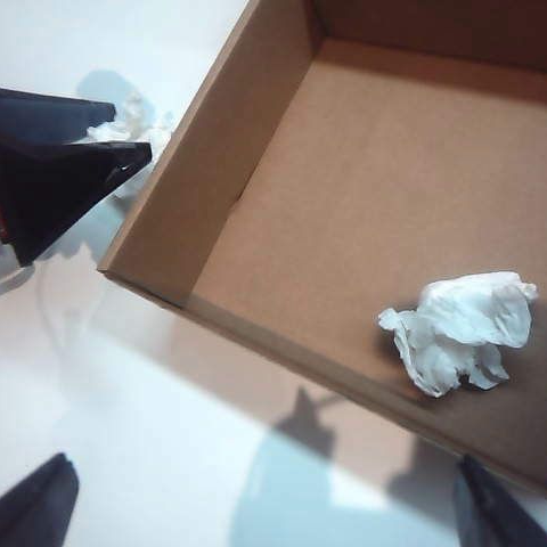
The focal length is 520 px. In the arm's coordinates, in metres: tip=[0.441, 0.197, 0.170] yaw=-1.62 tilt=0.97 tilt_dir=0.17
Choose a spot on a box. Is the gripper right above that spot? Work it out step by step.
Box: at (188, 171)
Going straight down, the gripper lands at: (393, 480)
Error right in the image ~ -0.085 m
Error up in the image ~ 0.135 m
Image right, in the arm's axes = (cos(yaw), sin(yaw)) = (cos(-1.62), sin(-1.62)) = (-0.049, -0.999)
Image up, in the arm's axes = (-sin(yaw), cos(yaw)) = (0.999, -0.049)
Move = error right * image right + error up * image up = -0.085 * (-0.049, -0.999) + 0.135 * (0.999, -0.049) = (0.139, 0.078) m
New position = tip + move = (0.441, 0.197) + (0.139, 0.078) = (0.580, 0.275) m
Distance to move = sqrt(0.139**2 + 0.078**2) = 0.159 m
Lined up (within 0.02 m)? 0.159 >= 0.02, so no
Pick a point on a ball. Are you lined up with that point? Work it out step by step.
Ball: at (131, 133)
Going straight down, the gripper lands at: (393, 480)
Error right in the image ~ -0.149 m
Error up in the image ~ 0.191 m
Image right, in the arm's axes = (cos(yaw), sin(yaw)) = (cos(-1.62), sin(-1.62)) = (-0.049, -0.999)
Image up, in the arm's axes = (-sin(yaw), cos(yaw)) = (0.999, -0.049)
Move = error right * image right + error up * image up = -0.149 * (-0.049, -0.999) + 0.191 * (0.999, -0.049) = (0.198, 0.139) m
New position = tip + move = (0.441, 0.197) + (0.198, 0.139) = (0.639, 0.336) m
Distance to move = sqrt(0.198**2 + 0.139**2) = 0.242 m
Lined up (within 0.02 m)? 0.242 >= 0.02, so no
